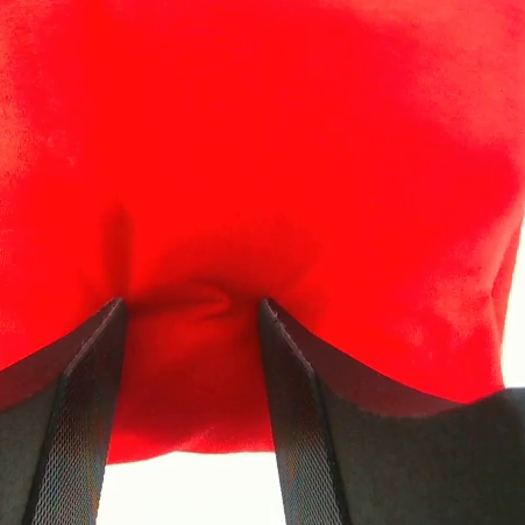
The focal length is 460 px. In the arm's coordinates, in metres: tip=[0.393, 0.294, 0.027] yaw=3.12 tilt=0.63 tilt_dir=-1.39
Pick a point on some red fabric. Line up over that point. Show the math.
Red fabric: at (193, 141)
Where the gripper would land: (191, 309)
Gap right in the image ~ 0.001 m
Gap up in the image ~ 0.054 m
Image right, in the arm's axes = (cos(yaw), sin(yaw)) = (cos(3.12), sin(3.12)) = (-1.000, 0.022)
Image up, in the arm's axes = (-sin(yaw), cos(yaw)) = (-0.022, -1.000)
Move = gap right * image right + gap up * image up = 0.001 * (-1.000, 0.022) + 0.054 * (-0.022, -1.000) = (-0.002, -0.054) m
Target = tip + move = (0.393, 0.294) + (-0.002, -0.054) = (0.391, 0.240) m
Distance to move = sqrt((-0.002)**2 + (-0.054)**2) = 0.054 m
Lined up already (within 0.02 m)? 0.054 >= 0.02, so no
